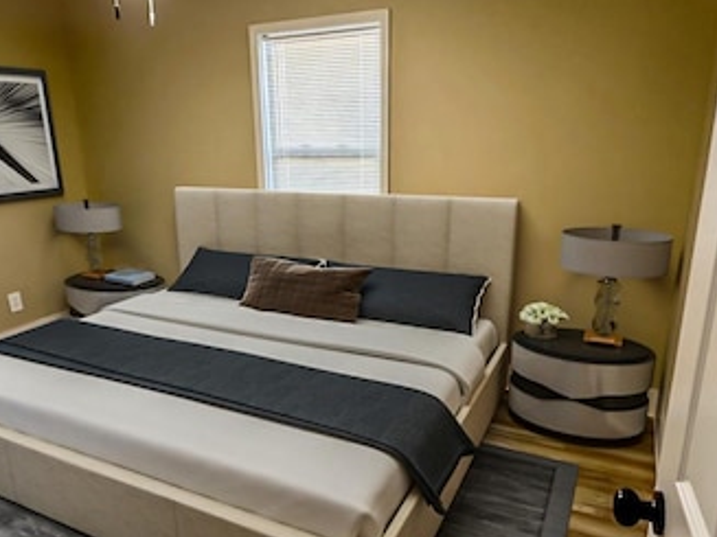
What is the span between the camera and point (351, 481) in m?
1.66

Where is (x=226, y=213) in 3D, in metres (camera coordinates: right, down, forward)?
(-0.91, -0.36, 3.77)

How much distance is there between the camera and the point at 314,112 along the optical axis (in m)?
3.56

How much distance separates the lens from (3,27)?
12.3ft

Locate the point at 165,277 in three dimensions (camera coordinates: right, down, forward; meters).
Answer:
(-1.54, 0.08, 4.33)

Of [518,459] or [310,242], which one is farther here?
[310,242]

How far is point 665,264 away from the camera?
2.55m

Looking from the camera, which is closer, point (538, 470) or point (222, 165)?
point (538, 470)

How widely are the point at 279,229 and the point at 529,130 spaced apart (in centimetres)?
161

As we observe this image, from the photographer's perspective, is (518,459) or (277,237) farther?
(277,237)

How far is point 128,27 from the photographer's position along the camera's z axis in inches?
155

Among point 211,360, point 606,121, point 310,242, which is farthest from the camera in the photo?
point 310,242

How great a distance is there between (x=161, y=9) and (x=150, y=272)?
184cm

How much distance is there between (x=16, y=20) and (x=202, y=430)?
350cm

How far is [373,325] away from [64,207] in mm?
2582

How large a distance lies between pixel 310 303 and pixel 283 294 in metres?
0.17

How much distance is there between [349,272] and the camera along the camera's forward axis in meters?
3.12

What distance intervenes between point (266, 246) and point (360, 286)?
89cm

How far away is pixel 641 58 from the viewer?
277cm

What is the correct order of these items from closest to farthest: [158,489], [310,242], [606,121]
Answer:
[158,489], [606,121], [310,242]

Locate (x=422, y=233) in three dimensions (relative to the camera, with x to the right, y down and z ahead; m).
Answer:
(0.36, -0.19, 3.27)

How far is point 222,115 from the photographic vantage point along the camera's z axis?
12.4ft

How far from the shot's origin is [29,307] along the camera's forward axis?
13.3ft
